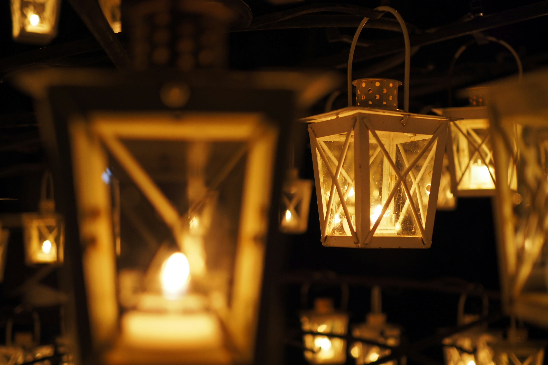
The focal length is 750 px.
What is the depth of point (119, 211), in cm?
45.8
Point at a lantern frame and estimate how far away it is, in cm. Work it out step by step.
Location: (362, 139)
Endpoints: (370, 109), (383, 247)
Size in the image = sqrt((383 - 370)^2 + (247 - 109)^2) = 139 px
Physical size ≈ 12.3 cm
Distance = focal length * physical size / size in the image = 750 * 12.3 / 139 = 66.4 cm
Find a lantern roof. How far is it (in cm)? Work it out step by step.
Location: (376, 112)
Endpoints: (301, 118), (460, 117)
Size in the image = sqrt((460 - 301)^2 + (118 - 117)^2) = 159 px
Physical size ≈ 14.0 cm
Distance = focal length * physical size / size in the image = 750 * 14.0 / 159 = 66.0 cm
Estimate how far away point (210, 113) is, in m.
0.43
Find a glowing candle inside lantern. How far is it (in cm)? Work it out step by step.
Location: (175, 276)
Endpoints: (171, 298), (179, 252)
Size in the image = sqrt((179 - 171)^2 + (298 - 252)^2) = 47 px
Physical size ≈ 2.9 cm
Distance = focal length * physical size / size in the image = 750 * 2.9 / 47 = 46.3 cm
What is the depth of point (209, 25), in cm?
45.2
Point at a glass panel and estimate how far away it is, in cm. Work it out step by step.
Location: (161, 243)
Endpoints: (167, 347), (186, 141)
Size in the image = sqrt((186 - 167)^2 + (347 - 141)^2) = 207 px
Physical size ≈ 12.5 cm
Distance = focal length * physical size / size in the image = 750 * 12.5 / 207 = 45.3 cm
